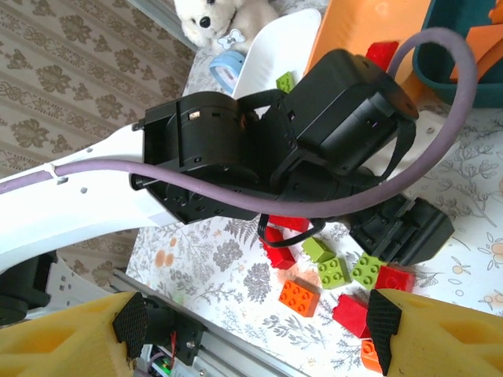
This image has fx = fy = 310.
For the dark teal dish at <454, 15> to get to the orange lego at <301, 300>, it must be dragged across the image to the left.
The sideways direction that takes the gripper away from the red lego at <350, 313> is left.
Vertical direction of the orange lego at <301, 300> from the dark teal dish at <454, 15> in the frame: down
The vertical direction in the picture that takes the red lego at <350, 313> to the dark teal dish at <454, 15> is up.
